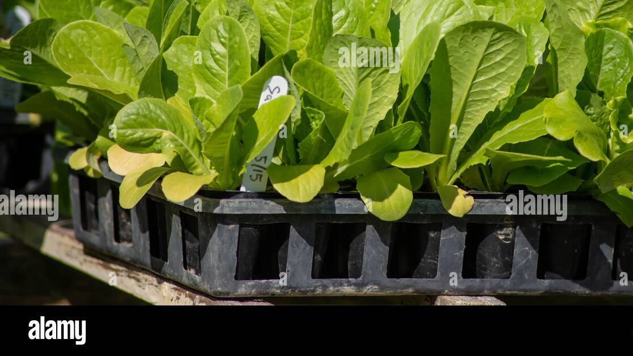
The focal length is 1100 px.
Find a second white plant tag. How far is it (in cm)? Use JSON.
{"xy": [267, 153], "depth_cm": 68.7}
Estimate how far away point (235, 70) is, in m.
0.701
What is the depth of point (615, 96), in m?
0.737
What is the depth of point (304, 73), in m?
0.680
